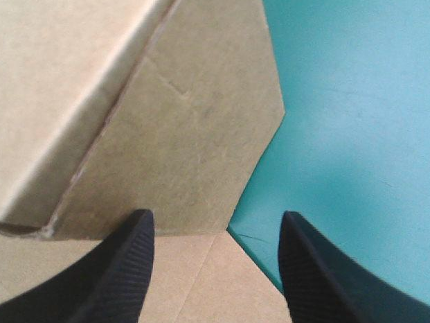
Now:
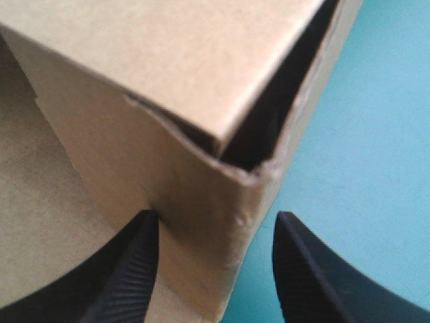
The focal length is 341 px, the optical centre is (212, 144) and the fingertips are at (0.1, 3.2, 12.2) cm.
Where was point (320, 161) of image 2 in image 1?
[340, 65]
